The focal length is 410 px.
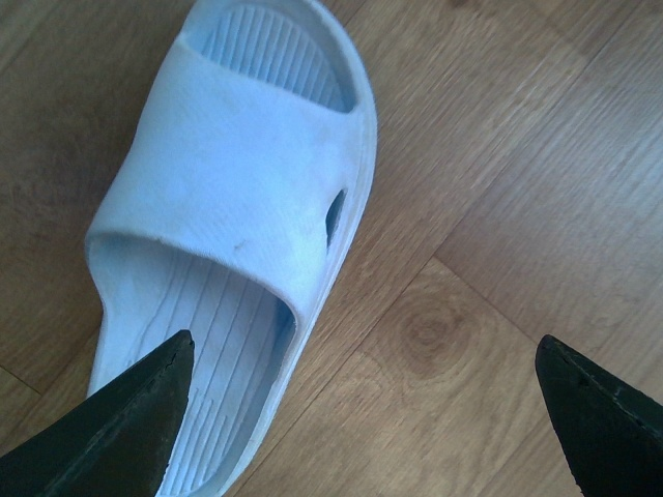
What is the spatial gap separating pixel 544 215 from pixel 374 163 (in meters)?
0.097

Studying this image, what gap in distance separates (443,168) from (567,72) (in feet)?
0.273

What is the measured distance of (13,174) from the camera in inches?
7.83

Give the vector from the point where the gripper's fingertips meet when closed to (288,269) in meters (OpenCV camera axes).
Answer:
(-0.023, -0.017, 0.047)

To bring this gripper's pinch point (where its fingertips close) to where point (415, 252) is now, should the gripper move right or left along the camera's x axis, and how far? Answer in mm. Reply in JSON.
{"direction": "right", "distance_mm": 36}

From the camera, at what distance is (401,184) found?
0.210 meters

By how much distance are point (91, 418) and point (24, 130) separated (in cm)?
19.1

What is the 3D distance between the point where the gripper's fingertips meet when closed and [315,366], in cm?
12.1

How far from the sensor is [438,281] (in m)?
0.217

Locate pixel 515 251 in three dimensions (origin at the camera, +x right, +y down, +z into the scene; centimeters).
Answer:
(9.8, -0.1, 21.9)

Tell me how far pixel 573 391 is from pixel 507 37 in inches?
7.53

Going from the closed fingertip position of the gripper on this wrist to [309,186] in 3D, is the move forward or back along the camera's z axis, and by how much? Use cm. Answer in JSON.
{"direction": "forward", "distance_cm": 5.9}

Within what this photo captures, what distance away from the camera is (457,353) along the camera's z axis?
0.727ft

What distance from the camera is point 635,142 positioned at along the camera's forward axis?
221mm

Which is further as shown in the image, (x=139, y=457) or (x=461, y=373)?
(x=461, y=373)

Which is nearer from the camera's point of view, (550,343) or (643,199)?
(550,343)

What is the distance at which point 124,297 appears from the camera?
0.172 metres

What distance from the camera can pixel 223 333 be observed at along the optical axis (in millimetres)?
186

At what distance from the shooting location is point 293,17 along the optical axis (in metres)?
0.173

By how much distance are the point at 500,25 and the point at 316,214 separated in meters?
0.146

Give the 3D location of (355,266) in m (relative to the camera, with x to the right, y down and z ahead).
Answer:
(0.012, 0.007, 0.212)

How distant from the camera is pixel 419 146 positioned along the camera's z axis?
0.209m

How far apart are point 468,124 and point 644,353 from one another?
16.4 centimetres

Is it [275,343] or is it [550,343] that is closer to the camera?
[550,343]

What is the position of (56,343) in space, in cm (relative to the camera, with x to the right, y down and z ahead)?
(-14.0, 4.5, 20.7)
